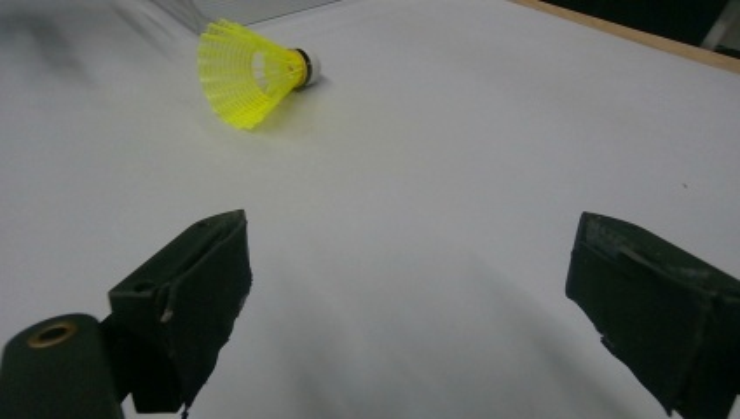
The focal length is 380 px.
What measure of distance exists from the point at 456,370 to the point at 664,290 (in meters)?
0.09

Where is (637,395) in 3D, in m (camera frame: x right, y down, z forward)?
(0.099, 0.069, 0.139)

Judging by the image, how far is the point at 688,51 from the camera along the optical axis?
1.064 ft

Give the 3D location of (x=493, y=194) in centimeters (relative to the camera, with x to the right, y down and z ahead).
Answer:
(6.9, -0.8, 21.1)

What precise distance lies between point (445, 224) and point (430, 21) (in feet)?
0.88

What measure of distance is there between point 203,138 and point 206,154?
1.8 cm

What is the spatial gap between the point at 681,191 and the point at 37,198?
0.36 m

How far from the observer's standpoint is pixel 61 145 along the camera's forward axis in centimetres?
23.9

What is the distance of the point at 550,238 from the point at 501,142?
0.08 meters

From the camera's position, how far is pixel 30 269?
0.573 feet

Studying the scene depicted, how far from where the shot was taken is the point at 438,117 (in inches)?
10.32

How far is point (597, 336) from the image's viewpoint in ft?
0.51

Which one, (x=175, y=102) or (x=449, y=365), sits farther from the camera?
(x=175, y=102)

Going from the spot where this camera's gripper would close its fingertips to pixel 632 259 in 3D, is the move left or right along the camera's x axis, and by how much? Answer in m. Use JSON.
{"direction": "right", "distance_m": 0.042}

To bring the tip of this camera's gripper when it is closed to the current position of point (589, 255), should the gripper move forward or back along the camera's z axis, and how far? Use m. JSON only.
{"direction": "back", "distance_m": 0.028}

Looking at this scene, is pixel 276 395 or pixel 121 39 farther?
pixel 121 39

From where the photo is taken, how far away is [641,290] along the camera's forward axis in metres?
0.07

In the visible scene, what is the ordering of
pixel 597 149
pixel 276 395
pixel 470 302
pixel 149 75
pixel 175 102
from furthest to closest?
pixel 149 75, pixel 175 102, pixel 597 149, pixel 470 302, pixel 276 395

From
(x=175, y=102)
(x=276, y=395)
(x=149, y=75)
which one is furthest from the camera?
(x=149, y=75)

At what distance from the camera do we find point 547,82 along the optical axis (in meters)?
0.30

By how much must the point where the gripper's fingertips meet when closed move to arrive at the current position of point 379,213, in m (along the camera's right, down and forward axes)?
(-0.003, -0.004, 0.088)

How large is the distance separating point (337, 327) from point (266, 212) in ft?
0.25

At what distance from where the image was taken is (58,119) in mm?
258

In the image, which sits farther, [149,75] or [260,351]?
[149,75]

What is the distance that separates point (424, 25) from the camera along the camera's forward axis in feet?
1.22

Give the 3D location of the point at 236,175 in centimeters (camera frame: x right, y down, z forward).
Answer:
(-7.7, -2.0, 22.1)

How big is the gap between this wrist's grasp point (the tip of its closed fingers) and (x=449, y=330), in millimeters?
66
